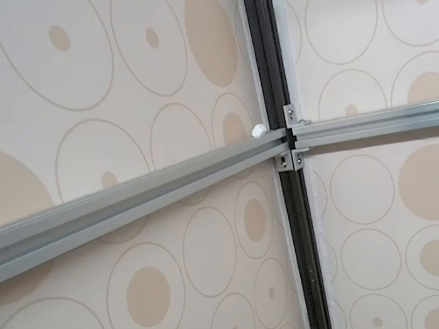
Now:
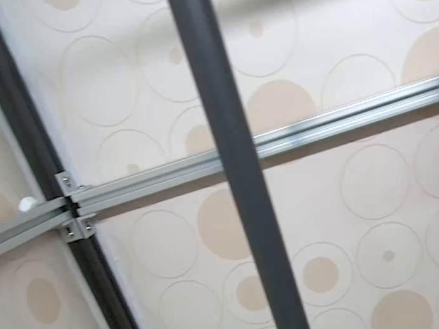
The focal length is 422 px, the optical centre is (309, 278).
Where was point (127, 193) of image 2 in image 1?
[341, 134]
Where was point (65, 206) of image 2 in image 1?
[284, 137]
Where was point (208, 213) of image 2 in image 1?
[412, 166]
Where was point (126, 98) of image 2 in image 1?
[361, 37]
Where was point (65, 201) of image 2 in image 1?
[286, 132]
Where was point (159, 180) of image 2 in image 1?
[374, 125]
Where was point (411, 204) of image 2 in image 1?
out of view
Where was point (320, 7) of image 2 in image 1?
out of view
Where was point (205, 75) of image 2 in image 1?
out of view
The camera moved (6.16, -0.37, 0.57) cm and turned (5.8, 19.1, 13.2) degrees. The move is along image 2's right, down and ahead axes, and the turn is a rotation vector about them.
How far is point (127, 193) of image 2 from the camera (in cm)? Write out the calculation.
In image 1: (341, 134)
Lens distortion: small, but non-square pixels can throw off triangulation
Depth by eye ~ 60.0 cm
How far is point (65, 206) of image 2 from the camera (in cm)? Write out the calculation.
In image 1: (284, 137)
Lens distortion: small, but non-square pixels can throw off triangulation
Depth by eye ~ 58.8 cm
